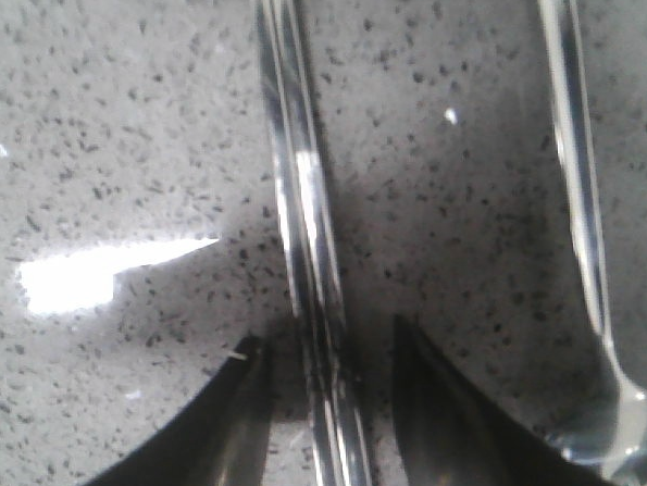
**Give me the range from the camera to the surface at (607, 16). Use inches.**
Approx. 4.2 inches.

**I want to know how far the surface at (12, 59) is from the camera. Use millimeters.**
Approx. 108 millimeters.

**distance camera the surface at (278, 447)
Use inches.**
Approx. 5.1 inches.

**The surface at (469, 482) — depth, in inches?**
Approx. 2.6 inches.

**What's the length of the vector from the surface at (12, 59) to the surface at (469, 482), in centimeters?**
Approx. 11.2 centimeters.

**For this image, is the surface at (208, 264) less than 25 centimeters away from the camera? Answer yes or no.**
Yes.

